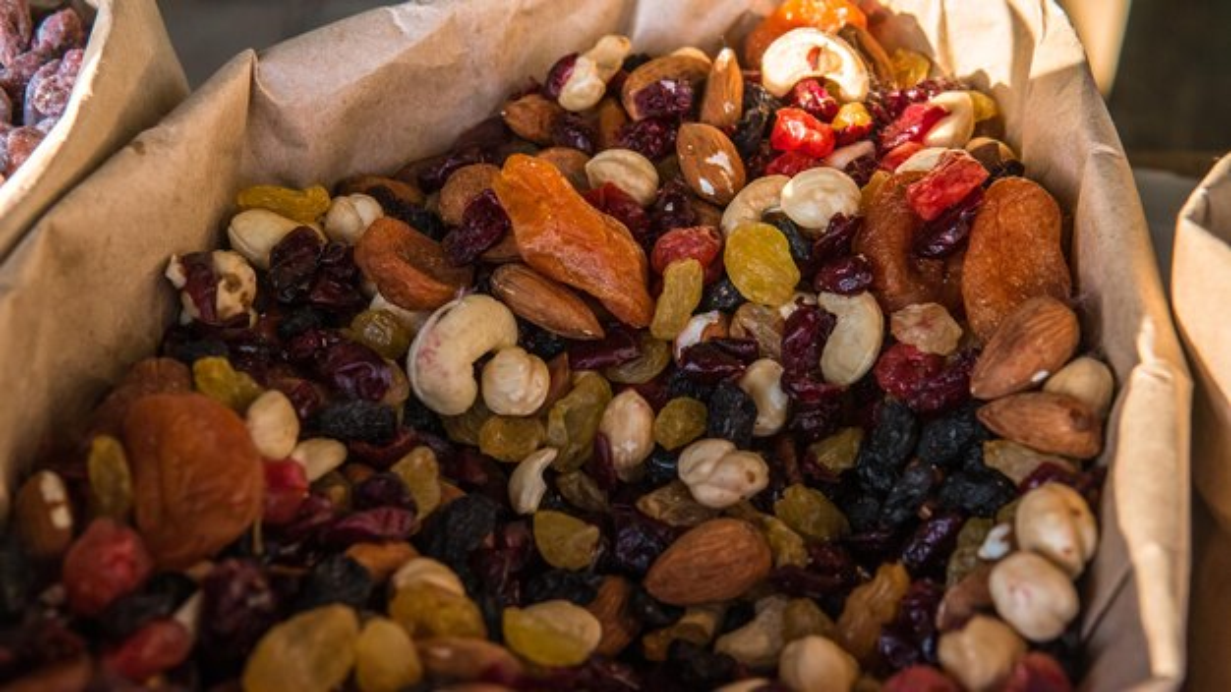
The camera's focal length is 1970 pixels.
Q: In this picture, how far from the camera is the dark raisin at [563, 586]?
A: 34.8 cm
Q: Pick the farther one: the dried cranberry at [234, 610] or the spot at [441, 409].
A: the spot at [441, 409]
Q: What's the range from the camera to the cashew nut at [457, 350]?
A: 36.6 cm
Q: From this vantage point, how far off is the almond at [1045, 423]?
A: 34.5 cm
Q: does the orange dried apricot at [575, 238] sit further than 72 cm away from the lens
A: no
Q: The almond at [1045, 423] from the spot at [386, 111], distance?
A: 16.0 cm
